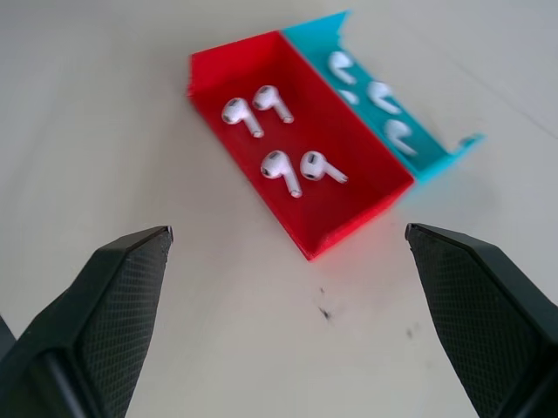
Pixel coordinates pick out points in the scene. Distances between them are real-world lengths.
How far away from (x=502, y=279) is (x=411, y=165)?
218mm

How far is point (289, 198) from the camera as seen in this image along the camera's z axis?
24.5cm

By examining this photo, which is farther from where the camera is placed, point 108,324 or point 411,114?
point 411,114

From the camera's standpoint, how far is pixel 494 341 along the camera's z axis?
6.5 cm

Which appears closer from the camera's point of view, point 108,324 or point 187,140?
point 108,324

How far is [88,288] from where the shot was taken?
2.51 inches

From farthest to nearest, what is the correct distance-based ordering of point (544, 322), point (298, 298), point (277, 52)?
1. point (277, 52)
2. point (298, 298)
3. point (544, 322)

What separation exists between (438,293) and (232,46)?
23.0 centimetres

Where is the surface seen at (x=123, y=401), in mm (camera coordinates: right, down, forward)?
(-30, 39, 69)

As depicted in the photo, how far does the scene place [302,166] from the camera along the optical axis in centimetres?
25.0

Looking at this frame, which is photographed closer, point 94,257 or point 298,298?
point 94,257

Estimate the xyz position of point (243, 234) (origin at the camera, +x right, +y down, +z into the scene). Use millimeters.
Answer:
(-20, 17, 233)

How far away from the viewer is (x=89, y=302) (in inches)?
2.40

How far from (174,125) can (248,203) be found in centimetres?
8.5

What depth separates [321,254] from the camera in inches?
9.22

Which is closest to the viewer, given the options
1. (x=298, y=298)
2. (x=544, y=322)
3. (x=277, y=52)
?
(x=544, y=322)

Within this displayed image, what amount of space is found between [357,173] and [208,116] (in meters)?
0.121

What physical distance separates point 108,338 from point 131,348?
1.1 cm

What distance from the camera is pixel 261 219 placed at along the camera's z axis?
0.241 metres

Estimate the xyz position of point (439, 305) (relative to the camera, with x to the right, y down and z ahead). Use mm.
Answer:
(41, 24, 84)

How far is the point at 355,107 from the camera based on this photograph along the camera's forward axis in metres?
0.294

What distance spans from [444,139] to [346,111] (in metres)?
0.115

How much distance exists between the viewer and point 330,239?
0.728 feet
